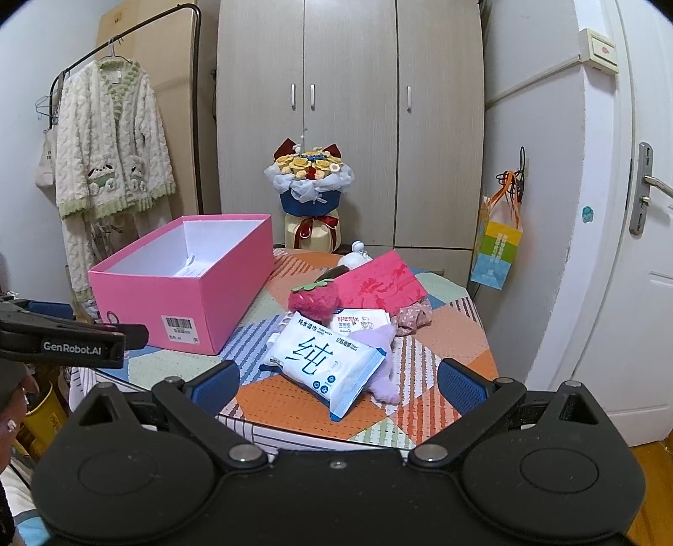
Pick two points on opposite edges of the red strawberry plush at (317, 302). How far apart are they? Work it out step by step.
Actual size ≈ 6.3 cm
Endpoints: (288, 310), (338, 297)
Size in the image = sqrt((338 - 288)^2 + (310 - 297)^2) = 52 px
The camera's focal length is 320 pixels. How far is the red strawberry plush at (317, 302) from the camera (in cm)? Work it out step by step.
Distance = focal length * actual size / size in the image = 320 * 6.3 / 52 = 38.8 cm
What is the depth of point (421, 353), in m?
0.38
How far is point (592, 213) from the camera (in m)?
0.50
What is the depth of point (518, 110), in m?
0.75
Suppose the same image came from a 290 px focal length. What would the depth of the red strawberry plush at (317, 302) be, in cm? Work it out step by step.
Distance = focal length * actual size / size in the image = 290 * 6.3 / 52 = 35.1 cm
